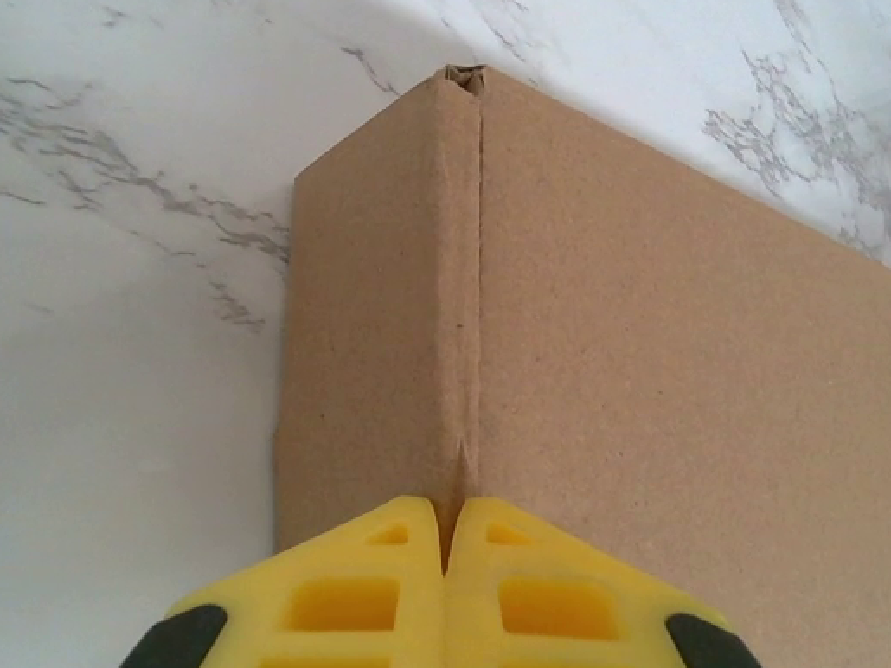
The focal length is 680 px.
In the direction the gripper is pointing, how far off is the plain brown cardboard paper box at (542, 317) (cm)?
2.6 cm
Camera view: the plain brown cardboard paper box at (542, 317) left or right of the gripper?
right
Find how much the plain brown cardboard paper box at (542, 317) is above or below the end effector axis, per the wrist camera. Use cm.
2.1 cm up
